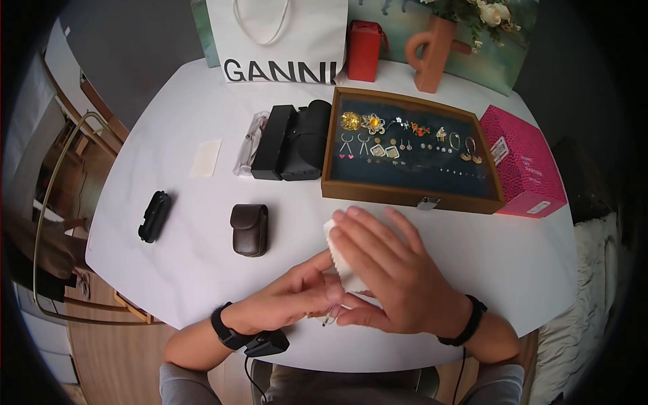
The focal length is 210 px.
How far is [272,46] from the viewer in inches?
14.54

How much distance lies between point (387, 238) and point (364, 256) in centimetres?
2.8

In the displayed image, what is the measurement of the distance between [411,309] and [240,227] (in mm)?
248

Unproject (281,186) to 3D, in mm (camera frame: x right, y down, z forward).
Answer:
(-67, -24, 367)

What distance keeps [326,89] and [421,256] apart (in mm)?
445

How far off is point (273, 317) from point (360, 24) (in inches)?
25.12

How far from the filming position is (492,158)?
31.8 centimetres

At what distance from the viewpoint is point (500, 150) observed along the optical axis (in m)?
0.289

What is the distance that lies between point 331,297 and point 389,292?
0.173ft

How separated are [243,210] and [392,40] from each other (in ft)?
1.881

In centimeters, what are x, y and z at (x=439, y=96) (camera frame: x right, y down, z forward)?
(34.8, -29.7, 46.7)

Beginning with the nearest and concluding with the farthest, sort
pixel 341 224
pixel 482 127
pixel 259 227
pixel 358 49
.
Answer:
pixel 341 224 → pixel 259 227 → pixel 482 127 → pixel 358 49

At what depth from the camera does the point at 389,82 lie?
1.561 ft

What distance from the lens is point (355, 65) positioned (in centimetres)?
45.3

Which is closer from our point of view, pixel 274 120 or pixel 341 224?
pixel 341 224

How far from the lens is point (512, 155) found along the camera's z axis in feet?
0.837

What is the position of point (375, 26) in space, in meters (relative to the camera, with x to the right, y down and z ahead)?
(0.151, -0.465, 0.395)

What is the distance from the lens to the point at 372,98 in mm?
479

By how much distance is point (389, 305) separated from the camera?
0.548 feet

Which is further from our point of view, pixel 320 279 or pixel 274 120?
pixel 274 120

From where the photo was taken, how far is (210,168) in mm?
389

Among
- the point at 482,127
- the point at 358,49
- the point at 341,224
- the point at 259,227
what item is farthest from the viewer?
the point at 358,49
